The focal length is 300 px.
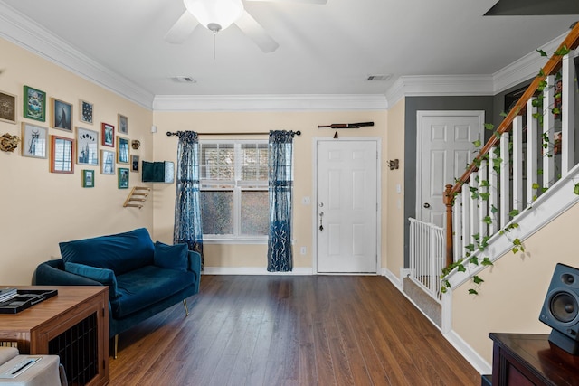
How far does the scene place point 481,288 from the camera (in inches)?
85.5

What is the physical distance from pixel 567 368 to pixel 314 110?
12.1ft

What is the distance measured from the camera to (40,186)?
99.0 inches

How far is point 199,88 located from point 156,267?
2.32 meters

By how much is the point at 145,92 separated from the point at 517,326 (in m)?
4.57

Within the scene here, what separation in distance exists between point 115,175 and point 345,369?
3177mm

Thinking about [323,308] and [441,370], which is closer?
[441,370]

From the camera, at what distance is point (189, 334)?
8.70 feet

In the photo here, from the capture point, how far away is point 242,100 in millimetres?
4270

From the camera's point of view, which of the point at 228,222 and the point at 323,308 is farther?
the point at 228,222

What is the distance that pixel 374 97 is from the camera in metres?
4.22

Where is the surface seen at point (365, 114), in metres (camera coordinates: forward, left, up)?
(4.27, -1.10, 1.13)

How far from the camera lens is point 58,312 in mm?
1648

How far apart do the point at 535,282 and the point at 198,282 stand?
280 cm

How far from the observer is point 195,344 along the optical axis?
2475 mm

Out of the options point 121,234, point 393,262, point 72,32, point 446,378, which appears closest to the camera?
point 446,378

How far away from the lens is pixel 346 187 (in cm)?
430

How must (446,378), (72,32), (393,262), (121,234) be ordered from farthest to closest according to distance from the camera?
(393,262) → (121,234) → (72,32) → (446,378)

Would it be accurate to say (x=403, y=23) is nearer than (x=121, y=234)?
Yes

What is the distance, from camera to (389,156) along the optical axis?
4191mm

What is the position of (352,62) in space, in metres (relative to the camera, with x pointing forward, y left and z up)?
(3.13, -0.66, 1.37)

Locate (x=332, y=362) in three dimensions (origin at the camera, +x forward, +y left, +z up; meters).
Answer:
(2.24, -0.32, -1.27)

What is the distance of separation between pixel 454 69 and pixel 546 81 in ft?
6.14
